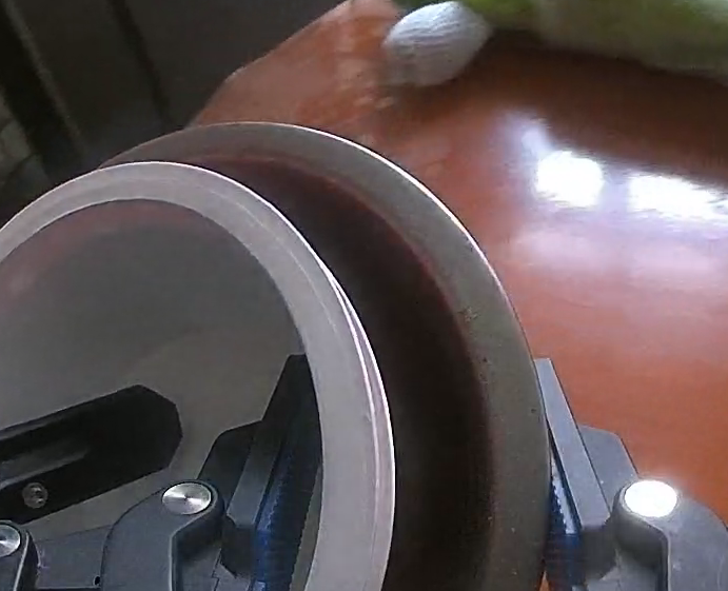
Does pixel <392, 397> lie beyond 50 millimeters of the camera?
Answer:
Yes.
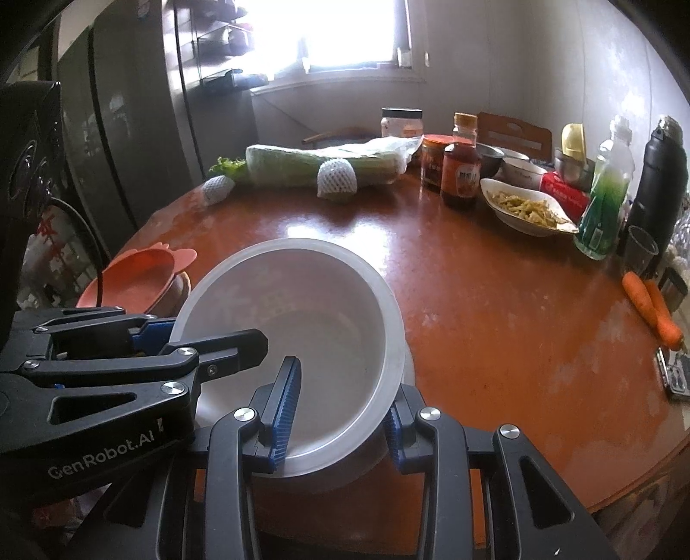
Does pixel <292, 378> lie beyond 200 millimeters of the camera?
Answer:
No.
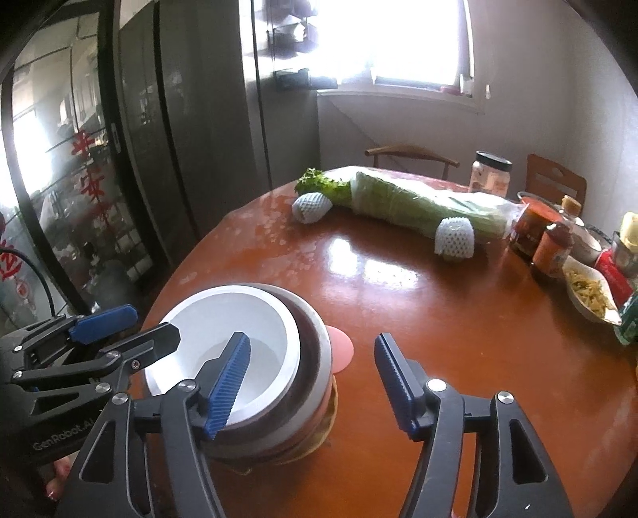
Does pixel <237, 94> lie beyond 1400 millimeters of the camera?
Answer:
No.
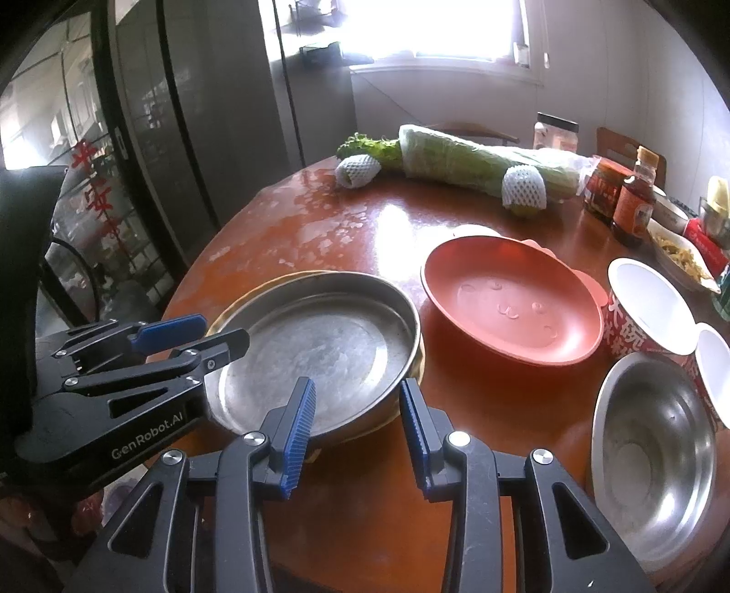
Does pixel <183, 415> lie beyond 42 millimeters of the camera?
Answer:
Yes.
